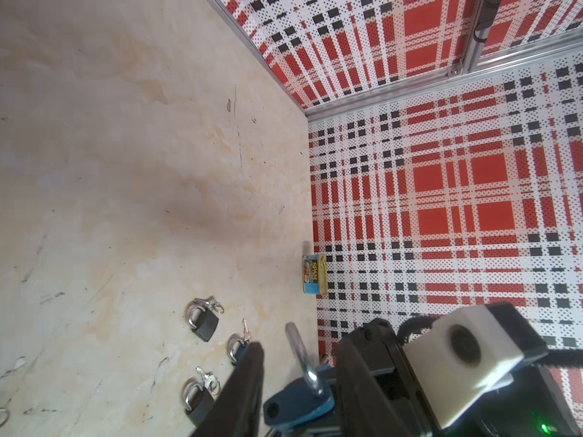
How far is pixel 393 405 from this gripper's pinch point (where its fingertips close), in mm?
112

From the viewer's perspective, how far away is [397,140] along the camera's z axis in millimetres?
721

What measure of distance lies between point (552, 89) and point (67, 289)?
965 mm

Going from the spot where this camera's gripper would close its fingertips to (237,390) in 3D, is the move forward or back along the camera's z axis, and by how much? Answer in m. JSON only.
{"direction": "back", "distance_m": 0.025}

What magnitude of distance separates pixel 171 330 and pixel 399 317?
2.000ft

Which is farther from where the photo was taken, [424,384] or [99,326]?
[99,326]

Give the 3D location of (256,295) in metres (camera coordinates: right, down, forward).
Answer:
(-0.064, 0.135, 0.464)

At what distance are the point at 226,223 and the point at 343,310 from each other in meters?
0.513

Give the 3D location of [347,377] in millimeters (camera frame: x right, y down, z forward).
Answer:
(18, 47, 77)

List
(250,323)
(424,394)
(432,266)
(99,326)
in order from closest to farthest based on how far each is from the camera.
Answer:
(424,394)
(99,326)
(250,323)
(432,266)

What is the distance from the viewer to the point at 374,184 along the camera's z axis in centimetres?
74.3

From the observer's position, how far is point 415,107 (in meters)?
0.705

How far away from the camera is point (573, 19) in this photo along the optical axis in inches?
20.03

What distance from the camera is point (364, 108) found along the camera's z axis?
0.771m

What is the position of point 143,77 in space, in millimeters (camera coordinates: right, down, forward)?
(-175, -158, 299)

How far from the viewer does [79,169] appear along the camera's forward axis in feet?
0.772

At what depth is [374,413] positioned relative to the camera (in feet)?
0.200

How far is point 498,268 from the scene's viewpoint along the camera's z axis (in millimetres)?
597

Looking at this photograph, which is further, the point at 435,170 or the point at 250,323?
the point at 435,170

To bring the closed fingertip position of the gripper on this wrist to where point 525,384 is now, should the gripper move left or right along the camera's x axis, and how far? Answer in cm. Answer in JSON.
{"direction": "right", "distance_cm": 17.0}

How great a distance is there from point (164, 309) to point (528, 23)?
0.866 meters

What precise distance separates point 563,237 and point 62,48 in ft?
2.998

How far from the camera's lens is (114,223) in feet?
0.845

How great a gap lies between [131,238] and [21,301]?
0.301 ft

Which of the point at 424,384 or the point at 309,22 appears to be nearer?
the point at 424,384

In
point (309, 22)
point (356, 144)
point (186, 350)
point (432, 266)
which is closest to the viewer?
point (186, 350)

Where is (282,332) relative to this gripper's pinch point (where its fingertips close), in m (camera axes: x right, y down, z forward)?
(-0.020, 0.182, 0.444)
